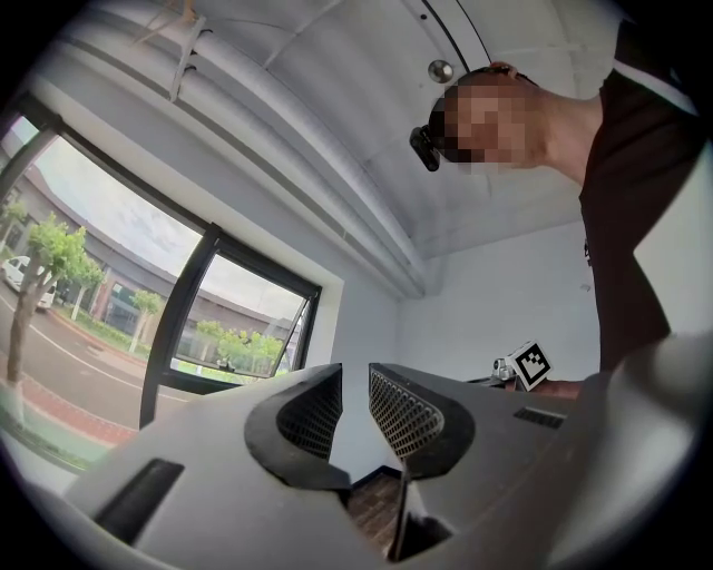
What's the range from the camera to pixel column 283, row 356?
A. 71 cm
B. 40 cm
C. 124 cm
C
how far is it pixel column 396, row 394 to pixel column 386, row 302
A. 274 cm
B. 168 cm
C. 63 cm
D. 103 cm
B
Where along the depth axis is pixel column 386, row 302, counting from the camera?
A. 86 cm
B. 172 cm
C. 346 cm
B
